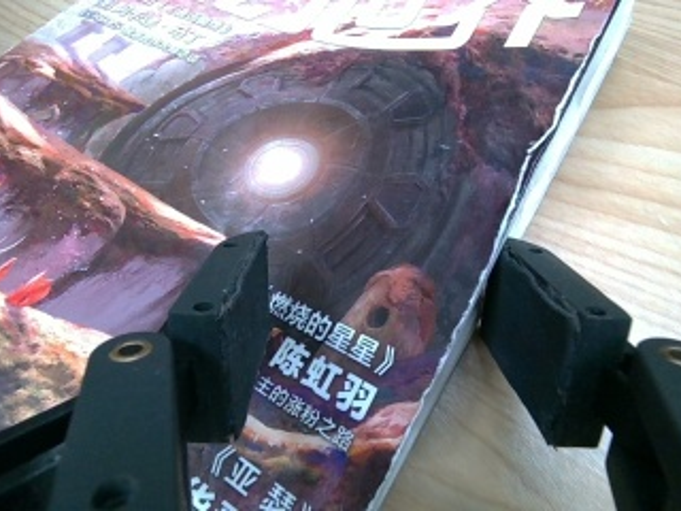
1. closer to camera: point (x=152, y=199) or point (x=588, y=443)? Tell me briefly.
Of point (x=588, y=443) and point (x=152, y=199), the one nearer the lens is point (x=588, y=443).
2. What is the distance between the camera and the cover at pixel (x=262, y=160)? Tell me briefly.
The cover at pixel (x=262, y=160) is at a depth of 121 millimetres.
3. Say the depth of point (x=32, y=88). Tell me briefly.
Point (x=32, y=88) lies at roughly 166 millimetres from the camera.
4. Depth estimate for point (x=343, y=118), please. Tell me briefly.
In camera coordinates, point (x=343, y=118) has a depth of 122 millimetres.
